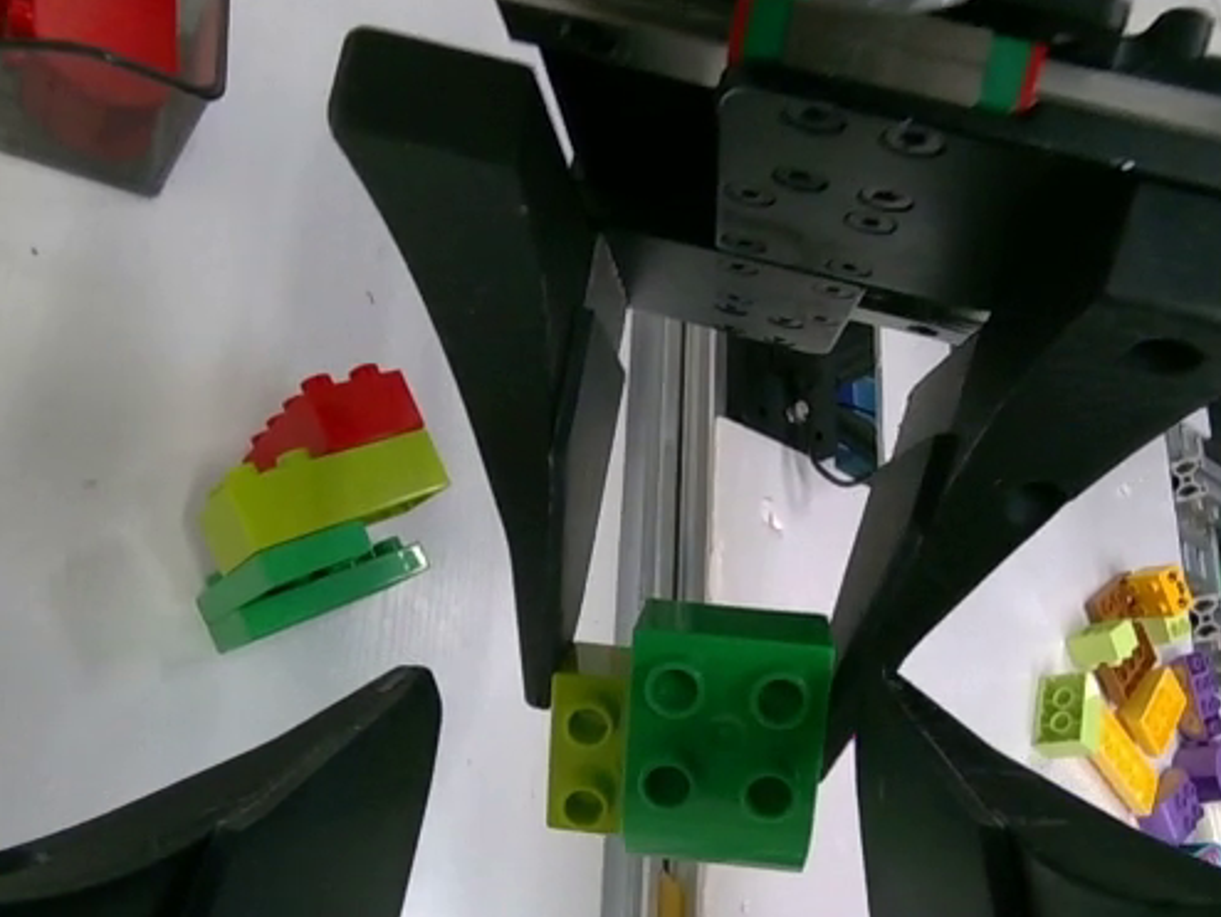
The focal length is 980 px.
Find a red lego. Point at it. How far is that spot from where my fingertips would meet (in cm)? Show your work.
Where the fingertips would meet: pixel (625, 698), depth ≈ 14.9 cm
Red lego: pixel (337, 418), depth ≈ 27.7 cm
Ahead = object depth - fingertip depth = 27.7 - 14.9 = 12.8 cm
Right of the fingertips ≈ -8.7 cm
Down from the fingertips ≈ -6.5 cm
Straight-line distance = sqrt(ahead^2 + right^2 + down^2) = sqrt(12.8^2 + (-8.7)^2 + (-6.5)^2) = 16.8 cm
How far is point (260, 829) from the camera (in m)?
0.09
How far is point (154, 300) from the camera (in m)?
0.31
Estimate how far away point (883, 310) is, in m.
0.17
